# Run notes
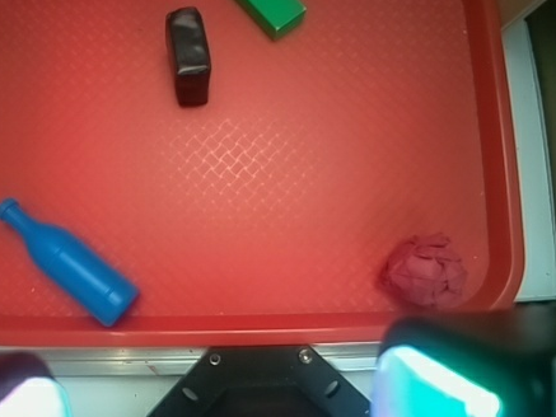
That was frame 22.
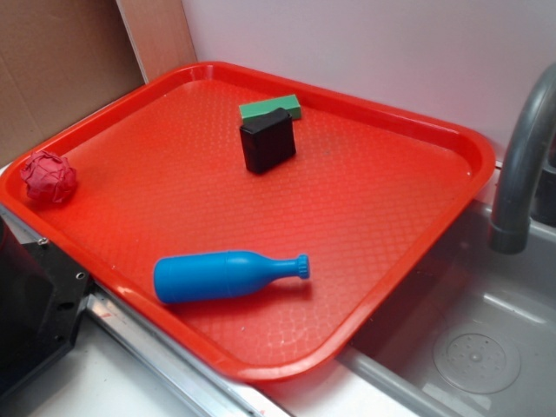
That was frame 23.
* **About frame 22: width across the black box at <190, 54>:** 2.2 cm.
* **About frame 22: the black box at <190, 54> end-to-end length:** 6.2 cm.
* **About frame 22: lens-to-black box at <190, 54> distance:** 25.7 cm.
